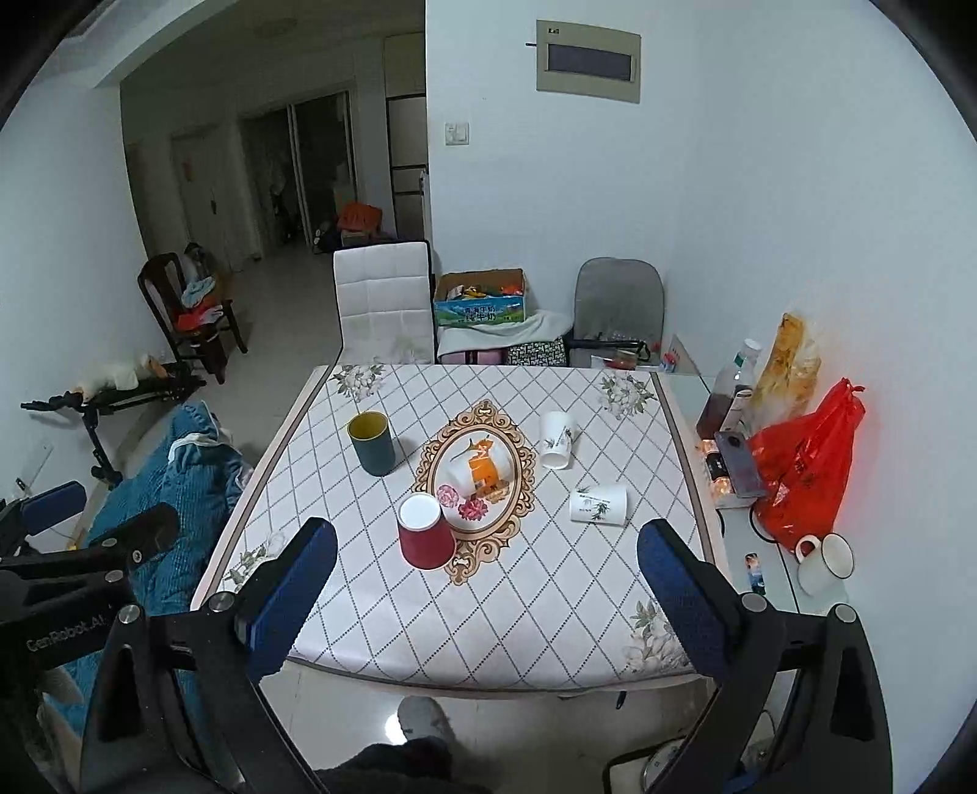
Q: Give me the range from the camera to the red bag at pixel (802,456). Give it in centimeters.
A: 48.5
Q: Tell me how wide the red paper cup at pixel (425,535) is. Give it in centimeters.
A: 7.2
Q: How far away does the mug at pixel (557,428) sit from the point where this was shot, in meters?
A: 0.676
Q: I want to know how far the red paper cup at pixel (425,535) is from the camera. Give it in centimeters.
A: 48.8
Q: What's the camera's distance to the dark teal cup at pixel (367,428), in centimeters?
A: 64.9
